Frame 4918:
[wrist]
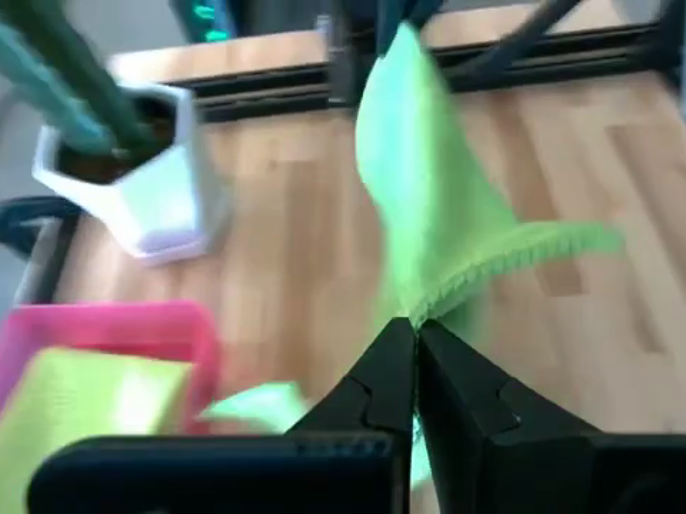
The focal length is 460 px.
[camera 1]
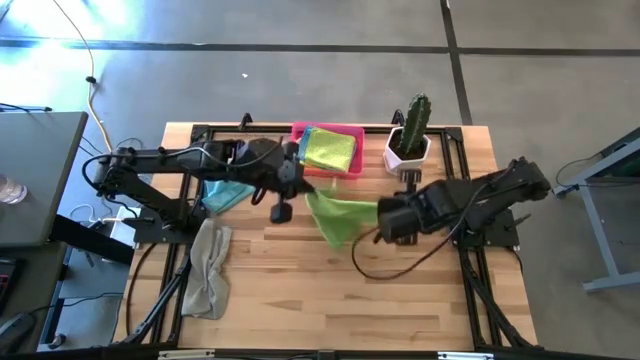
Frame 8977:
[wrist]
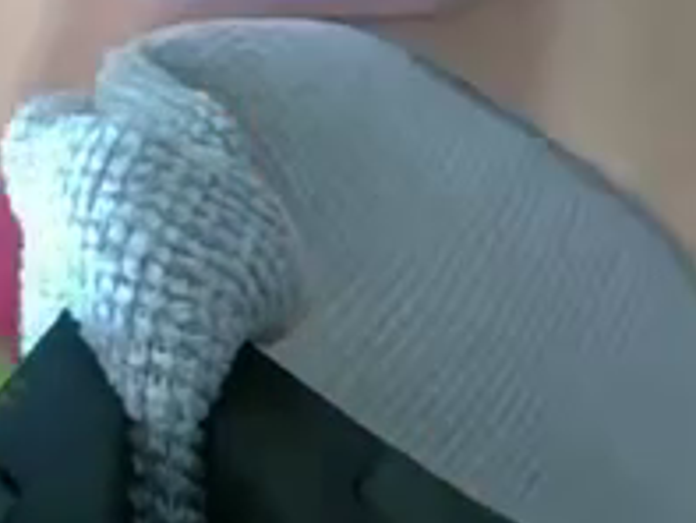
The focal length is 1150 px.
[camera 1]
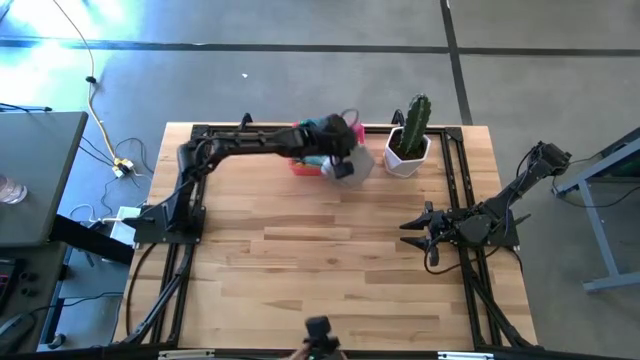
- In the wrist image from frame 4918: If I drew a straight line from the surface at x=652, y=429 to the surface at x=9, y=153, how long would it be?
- 252.7 cm
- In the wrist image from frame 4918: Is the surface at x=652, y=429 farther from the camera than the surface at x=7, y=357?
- Nope
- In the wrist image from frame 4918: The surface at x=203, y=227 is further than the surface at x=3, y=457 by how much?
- 12.4 cm
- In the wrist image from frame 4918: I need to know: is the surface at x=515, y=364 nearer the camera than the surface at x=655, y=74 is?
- Yep
